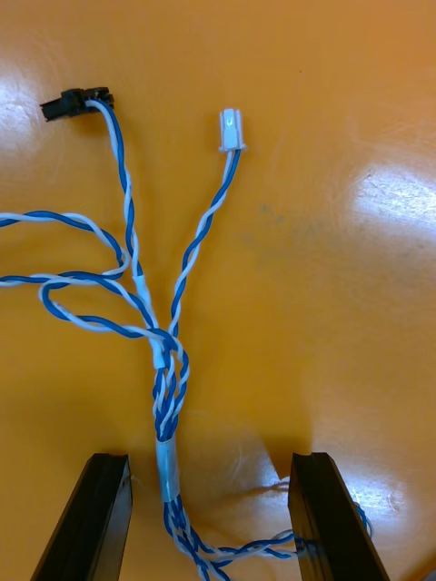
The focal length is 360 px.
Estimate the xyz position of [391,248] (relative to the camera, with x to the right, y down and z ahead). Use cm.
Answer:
(4.6, -1.1, 9.1)

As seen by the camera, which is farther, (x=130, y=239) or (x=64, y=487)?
(x=64, y=487)

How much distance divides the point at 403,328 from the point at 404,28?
2.81 inches

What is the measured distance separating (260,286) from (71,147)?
0.055m

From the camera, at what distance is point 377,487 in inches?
4.36

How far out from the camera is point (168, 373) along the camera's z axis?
91 millimetres

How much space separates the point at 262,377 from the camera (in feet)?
0.322

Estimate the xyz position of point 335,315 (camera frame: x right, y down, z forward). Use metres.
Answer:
(0.033, 0.007, 0.095)

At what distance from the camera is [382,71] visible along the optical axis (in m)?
0.080

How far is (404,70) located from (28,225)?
0.307ft

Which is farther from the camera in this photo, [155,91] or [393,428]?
[393,428]

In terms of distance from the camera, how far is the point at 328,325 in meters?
0.095

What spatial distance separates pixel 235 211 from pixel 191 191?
1.2cm

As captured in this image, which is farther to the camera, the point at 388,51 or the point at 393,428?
the point at 393,428

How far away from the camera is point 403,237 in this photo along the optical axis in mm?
91

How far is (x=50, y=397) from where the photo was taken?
9.6 centimetres

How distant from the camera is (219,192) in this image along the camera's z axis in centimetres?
8.3

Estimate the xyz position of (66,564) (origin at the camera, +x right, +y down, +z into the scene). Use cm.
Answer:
(-2.8, 5.4, 6.9)

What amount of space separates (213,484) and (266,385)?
1.41 inches

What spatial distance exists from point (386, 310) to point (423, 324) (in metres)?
0.012

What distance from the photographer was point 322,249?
9.0 cm
